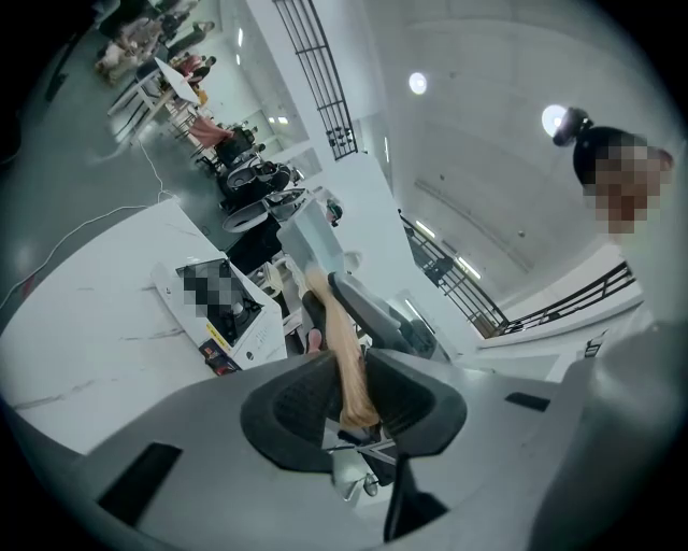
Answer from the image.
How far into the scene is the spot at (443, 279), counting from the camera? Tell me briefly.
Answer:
The depth of the spot at (443, 279) is 12.3 ft.
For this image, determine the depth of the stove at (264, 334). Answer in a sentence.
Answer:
From the viewpoint of this photo, the stove at (264, 334) is 1.5 ft away.
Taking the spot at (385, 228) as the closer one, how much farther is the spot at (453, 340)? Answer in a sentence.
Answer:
The additional distance from the camera to the spot at (453, 340), beyond the spot at (385, 228), is 2.2 ft.
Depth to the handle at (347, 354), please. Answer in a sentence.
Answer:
From where the picture was taken, the handle at (347, 354) is about 0.3 ft away.
